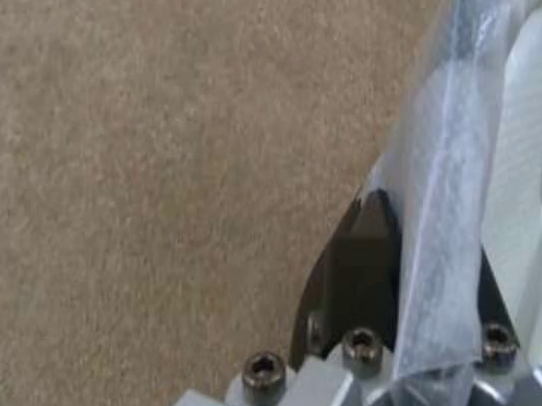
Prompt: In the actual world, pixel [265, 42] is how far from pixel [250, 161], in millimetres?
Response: About 96 mm, straight-line.

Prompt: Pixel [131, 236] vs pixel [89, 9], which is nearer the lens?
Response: The closer one is pixel [131, 236].

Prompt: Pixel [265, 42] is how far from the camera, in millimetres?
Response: Estimated at 464 mm.

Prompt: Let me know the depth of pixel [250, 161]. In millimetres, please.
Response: Maybe 420 mm.

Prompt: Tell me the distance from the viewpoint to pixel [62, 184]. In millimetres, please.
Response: Its depth is about 402 mm.

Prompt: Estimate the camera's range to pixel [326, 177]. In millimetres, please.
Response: Roughly 420 mm.

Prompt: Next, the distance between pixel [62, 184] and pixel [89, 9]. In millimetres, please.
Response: Roughly 130 mm.

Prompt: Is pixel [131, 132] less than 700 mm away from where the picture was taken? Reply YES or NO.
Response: YES.

